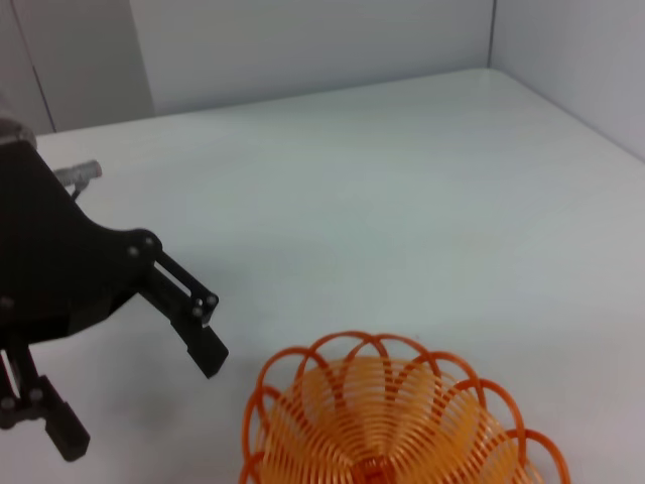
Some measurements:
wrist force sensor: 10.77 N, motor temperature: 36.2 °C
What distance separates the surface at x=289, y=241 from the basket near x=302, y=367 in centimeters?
16.8
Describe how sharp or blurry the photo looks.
The photo looks slightly soft and blurry.
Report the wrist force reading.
10.77 N
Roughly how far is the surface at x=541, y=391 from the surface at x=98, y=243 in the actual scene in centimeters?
23.6
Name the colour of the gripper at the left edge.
The gripper is black.
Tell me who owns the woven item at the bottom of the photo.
Can't tell from the photo.
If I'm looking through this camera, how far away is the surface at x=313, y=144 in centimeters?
59.2
